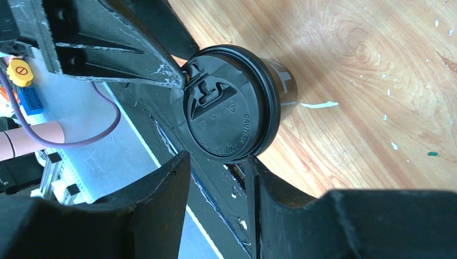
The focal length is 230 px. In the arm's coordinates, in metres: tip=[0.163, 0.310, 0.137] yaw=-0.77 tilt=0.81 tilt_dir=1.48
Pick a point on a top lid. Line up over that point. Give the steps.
Top lid: pixel (224, 94)
Going straight down, the gripper lands at: (230, 148)
Error right in the picture ≈ -0.006 m
Error up in the picture ≈ 0.038 m
Picture right, in the arm's axes = (cos(yaw), sin(yaw)) = (cos(-0.77), sin(-0.77)) = (0.718, -0.696)
Picture up, in the arm's axes = (-sin(yaw), cos(yaw)) = (0.696, 0.718)
Move = error right * picture right + error up * picture up = -0.006 * (0.718, -0.696) + 0.038 * (0.696, 0.718) = (0.022, 0.031) m
Goal = tip + move = (0.163, 0.310) + (0.022, 0.031) = (0.185, 0.341) m
Length of the move = sqrt(0.022^2 + 0.031^2) = 0.038 m
Lined up to begin with (within 0.02 m)? 0.038 >= 0.02, so no
